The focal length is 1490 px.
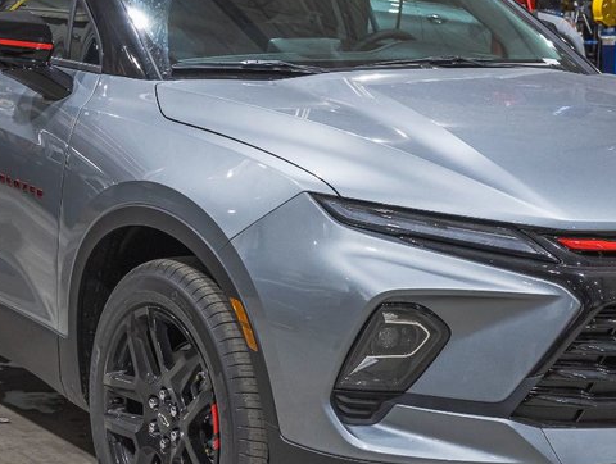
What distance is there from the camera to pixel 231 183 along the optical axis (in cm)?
320

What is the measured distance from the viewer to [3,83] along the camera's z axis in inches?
159

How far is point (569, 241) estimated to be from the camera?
293cm

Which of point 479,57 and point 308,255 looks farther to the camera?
point 479,57

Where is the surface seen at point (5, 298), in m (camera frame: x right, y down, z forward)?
(-0.83, 0.18, 4.09)

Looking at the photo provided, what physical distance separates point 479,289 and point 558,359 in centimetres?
22

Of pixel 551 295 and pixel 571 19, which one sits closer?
pixel 551 295

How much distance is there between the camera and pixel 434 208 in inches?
117

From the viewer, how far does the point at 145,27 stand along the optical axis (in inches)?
150

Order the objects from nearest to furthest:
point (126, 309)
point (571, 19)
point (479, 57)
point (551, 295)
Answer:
point (551, 295)
point (126, 309)
point (479, 57)
point (571, 19)

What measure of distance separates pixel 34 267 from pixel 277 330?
3.61 ft

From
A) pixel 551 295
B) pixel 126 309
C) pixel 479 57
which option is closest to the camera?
pixel 551 295

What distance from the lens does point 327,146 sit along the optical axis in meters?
3.15

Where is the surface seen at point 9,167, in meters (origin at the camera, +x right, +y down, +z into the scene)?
(-0.79, -0.17, 3.96)

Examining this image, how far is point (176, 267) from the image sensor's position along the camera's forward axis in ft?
10.9

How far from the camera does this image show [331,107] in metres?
3.41

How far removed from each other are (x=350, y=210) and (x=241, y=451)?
0.57m

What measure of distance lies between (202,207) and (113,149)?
425 millimetres

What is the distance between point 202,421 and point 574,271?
0.98m

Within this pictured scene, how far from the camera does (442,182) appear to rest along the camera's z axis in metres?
3.03

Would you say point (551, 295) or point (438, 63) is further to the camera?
point (438, 63)

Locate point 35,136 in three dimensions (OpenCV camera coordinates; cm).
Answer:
(-71, -25, 386)

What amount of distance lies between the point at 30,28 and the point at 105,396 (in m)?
0.94
